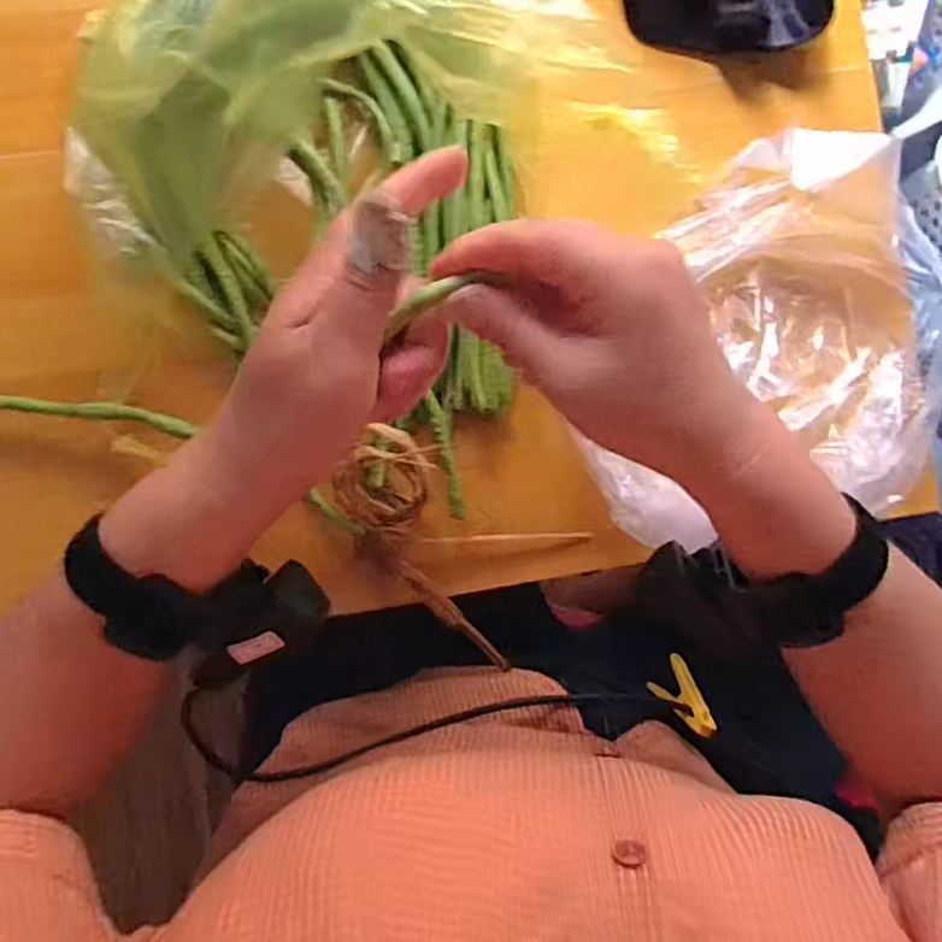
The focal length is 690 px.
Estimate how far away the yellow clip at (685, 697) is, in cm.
45.5
